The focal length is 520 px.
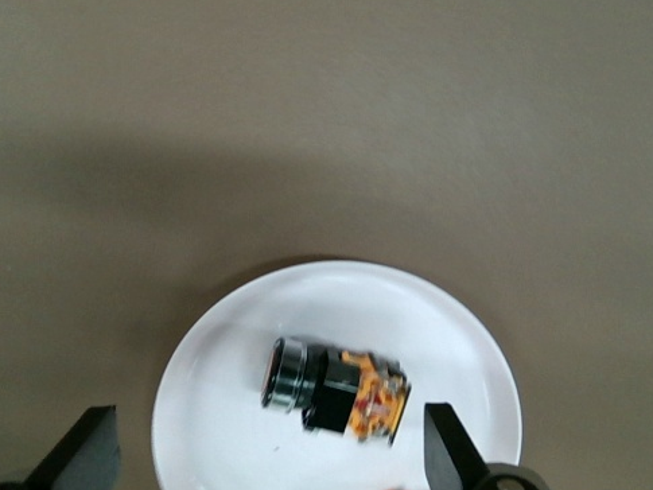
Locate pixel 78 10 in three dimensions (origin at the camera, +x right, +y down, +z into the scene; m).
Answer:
(-0.119, -0.113, 0.239)

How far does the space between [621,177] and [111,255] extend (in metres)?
0.260

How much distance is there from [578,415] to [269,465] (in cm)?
16.6

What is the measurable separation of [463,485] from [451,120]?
18.2cm

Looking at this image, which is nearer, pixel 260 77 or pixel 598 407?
pixel 260 77

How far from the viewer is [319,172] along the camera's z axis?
0.846ft

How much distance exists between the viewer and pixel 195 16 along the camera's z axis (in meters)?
0.242

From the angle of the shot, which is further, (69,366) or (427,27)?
(69,366)

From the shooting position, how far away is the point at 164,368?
0.274 m

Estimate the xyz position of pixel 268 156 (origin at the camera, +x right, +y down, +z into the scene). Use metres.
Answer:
(-0.029, -0.044, 0.256)

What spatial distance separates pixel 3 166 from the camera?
25.1cm

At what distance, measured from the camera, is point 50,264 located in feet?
0.857

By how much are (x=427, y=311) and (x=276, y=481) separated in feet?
0.401

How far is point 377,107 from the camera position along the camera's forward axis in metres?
0.253

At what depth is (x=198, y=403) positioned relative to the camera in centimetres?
26.9

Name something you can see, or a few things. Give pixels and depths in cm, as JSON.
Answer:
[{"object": "switch", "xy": [337, 391], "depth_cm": 24.4}, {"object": "white-looking plate", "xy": [224, 443], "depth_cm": 27.6}]

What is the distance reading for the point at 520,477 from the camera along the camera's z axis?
10.9 cm
